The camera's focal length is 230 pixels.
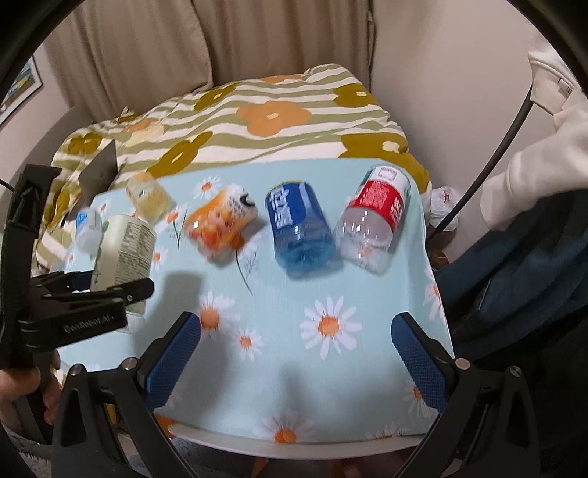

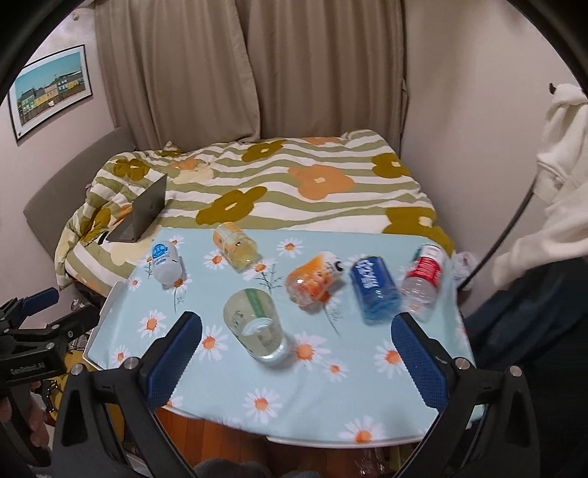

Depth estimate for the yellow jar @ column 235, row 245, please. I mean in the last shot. Approximately 39.6 centimeters.
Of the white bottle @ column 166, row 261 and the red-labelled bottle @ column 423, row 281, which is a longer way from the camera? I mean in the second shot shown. The white bottle.
